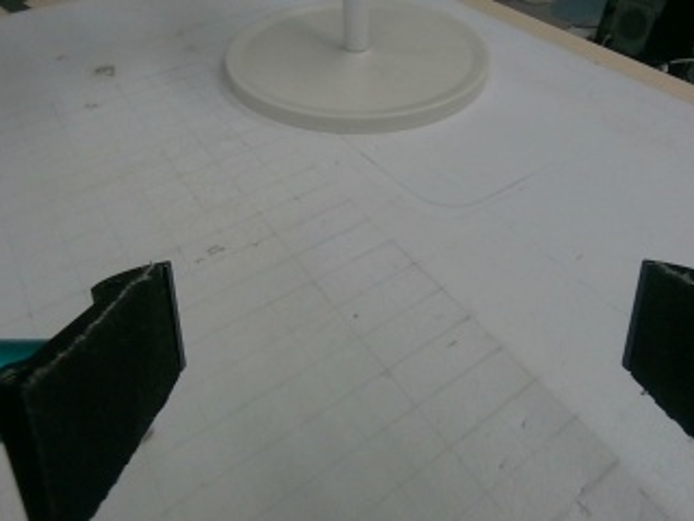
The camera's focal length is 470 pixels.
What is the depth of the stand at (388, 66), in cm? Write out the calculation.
Real span: about 19.9 cm
Edges: (224, 66), (489, 66)
Apparent span = 489 - 224 = 265 px
Depth = focal length * real span / apparent span = 470 * 19.9 / 265 = 35.3 cm
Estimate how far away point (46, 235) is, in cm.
25.2
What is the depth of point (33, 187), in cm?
27.9
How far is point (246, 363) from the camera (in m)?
0.198
